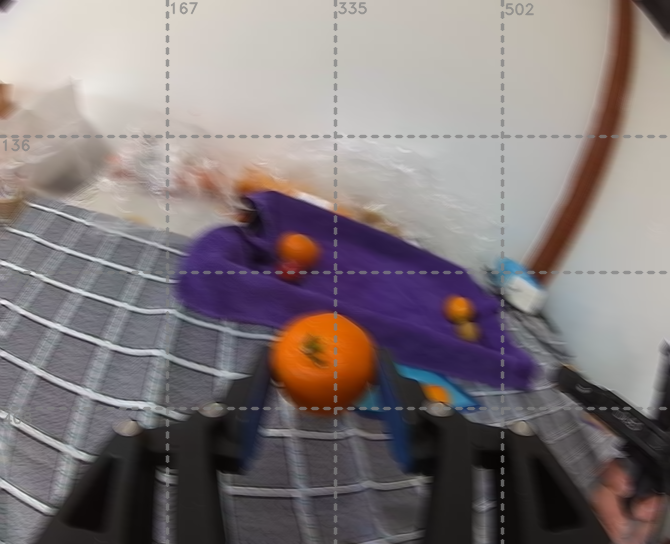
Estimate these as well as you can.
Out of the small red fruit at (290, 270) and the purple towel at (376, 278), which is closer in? The small red fruit.
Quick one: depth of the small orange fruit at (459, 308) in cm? 33.0 cm.
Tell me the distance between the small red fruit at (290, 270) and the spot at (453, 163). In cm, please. 43.8 cm.
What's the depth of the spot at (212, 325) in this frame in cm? 19.7 cm.
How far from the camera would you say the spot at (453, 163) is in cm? 52.1 cm.
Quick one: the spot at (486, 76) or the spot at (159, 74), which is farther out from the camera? The spot at (486, 76).
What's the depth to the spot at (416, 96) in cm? 44.6 cm.
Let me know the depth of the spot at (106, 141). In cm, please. 38.6 cm.
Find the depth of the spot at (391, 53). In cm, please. 40.1 cm.
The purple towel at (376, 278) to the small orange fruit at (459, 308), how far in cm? 11.0 cm.
